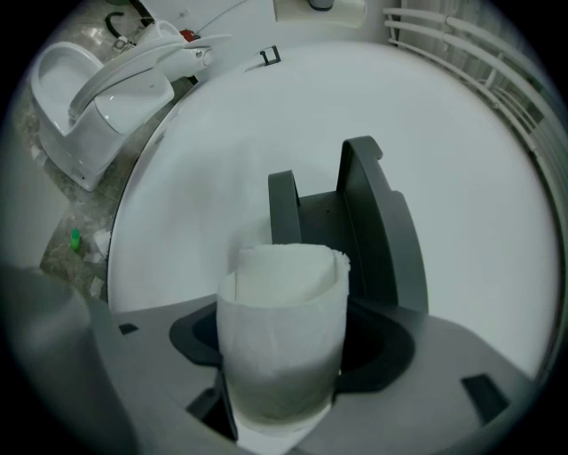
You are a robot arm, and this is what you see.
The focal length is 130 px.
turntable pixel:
Not visible.
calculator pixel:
No calculator in this image.
